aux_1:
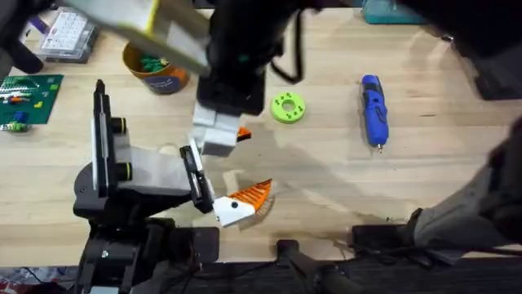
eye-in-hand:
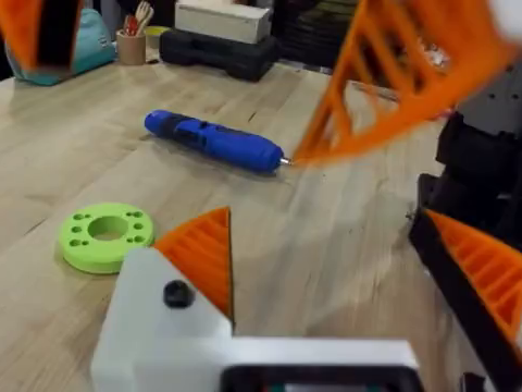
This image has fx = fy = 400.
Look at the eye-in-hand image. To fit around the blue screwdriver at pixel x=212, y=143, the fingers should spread 0.047 m.
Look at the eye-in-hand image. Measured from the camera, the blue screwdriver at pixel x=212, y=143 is 0.537 m away.
